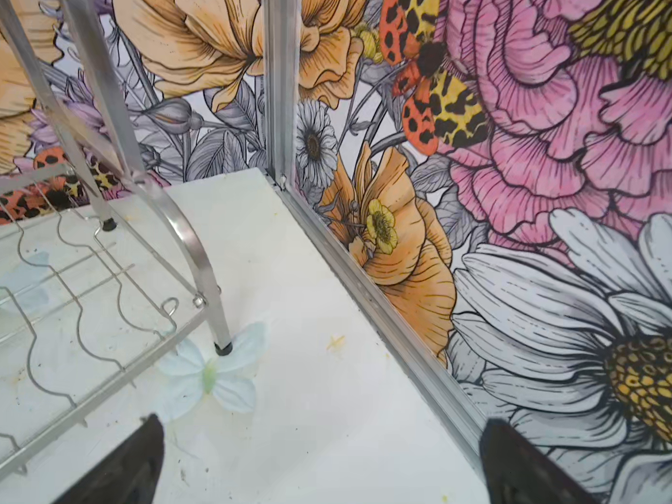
Identify whether the rack at 25,315 is left or right of the gripper in the image.
a) right
b) left
b
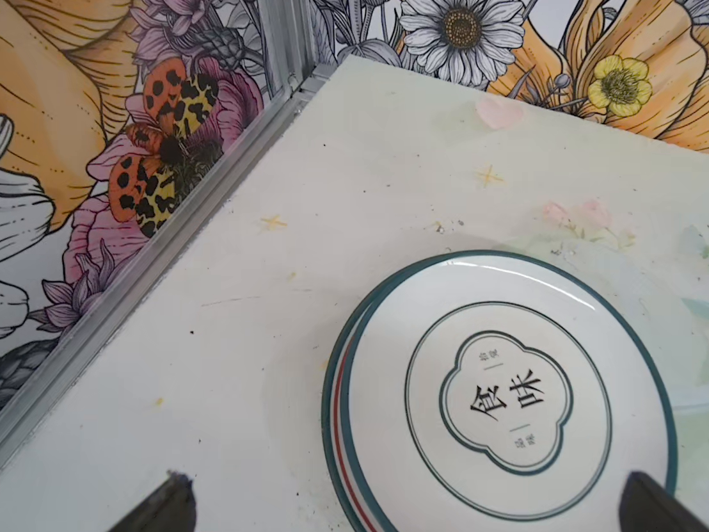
Identify whether the top plate at 504,401 is left or right of the gripper in the image.
a) left
b) right
b
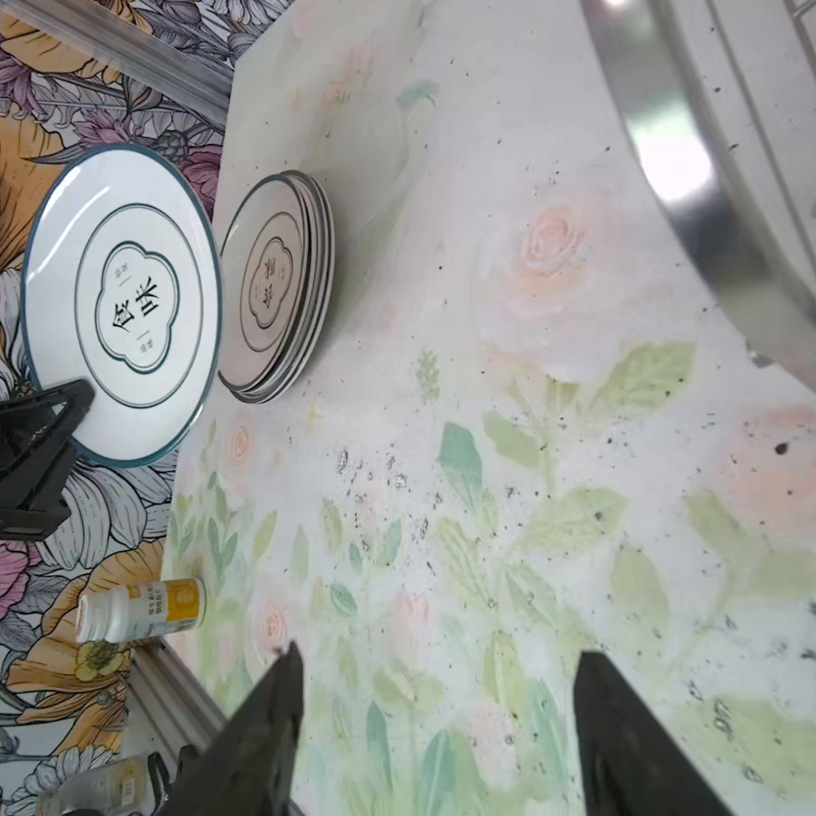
Identify whether the top plate at 121,266 is left or right of the gripper in the image.
a) left
b) right
a
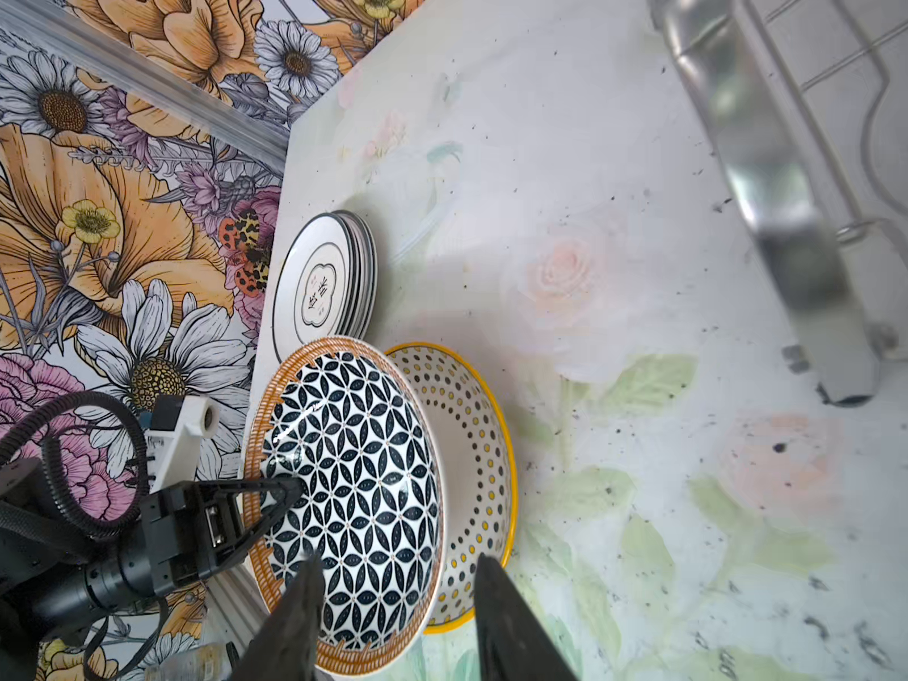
Identify whether the dotted plate at 463,412 is left or right of the gripper in the image.
a) left
b) right
b
